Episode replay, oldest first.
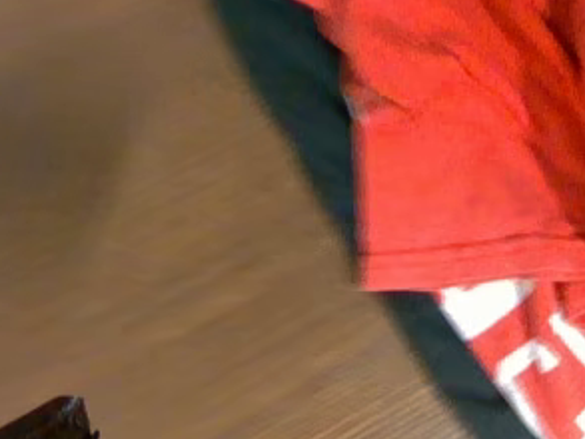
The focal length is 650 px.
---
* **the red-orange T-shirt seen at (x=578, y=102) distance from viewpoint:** 0.276m
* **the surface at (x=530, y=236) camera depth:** 0.271m
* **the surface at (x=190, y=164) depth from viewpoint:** 0.298m
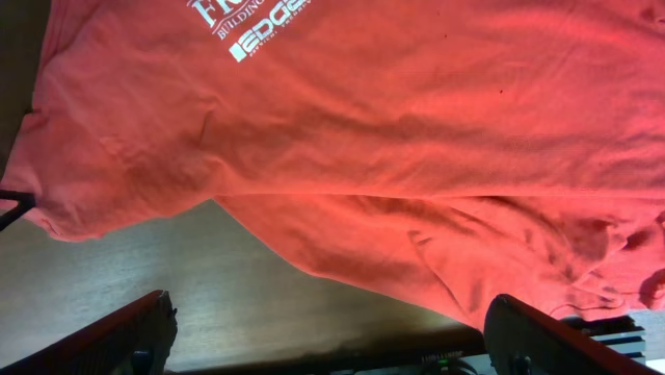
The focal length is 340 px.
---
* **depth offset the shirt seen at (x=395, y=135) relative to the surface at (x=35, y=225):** -0.069m
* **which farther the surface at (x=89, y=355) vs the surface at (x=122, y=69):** The surface at (x=122, y=69)
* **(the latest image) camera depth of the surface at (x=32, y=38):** 0.332m
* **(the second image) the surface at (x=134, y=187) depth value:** 0.352m
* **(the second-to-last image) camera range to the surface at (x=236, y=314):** 0.283m
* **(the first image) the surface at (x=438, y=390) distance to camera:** 0.273m
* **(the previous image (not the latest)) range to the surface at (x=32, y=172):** 0.299m
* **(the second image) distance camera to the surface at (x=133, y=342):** 0.076m
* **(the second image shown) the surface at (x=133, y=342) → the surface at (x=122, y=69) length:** 0.335m
